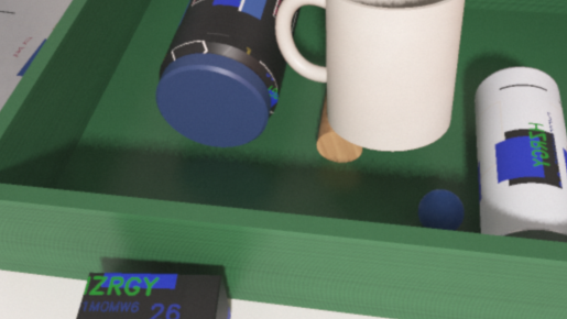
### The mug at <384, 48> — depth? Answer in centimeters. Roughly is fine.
34 cm.

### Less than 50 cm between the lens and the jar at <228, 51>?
Yes.

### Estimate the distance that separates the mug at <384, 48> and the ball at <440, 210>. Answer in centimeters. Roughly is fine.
10 cm.

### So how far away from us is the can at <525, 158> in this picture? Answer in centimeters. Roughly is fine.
36 cm.

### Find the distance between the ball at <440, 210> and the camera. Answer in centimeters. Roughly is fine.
38 cm.

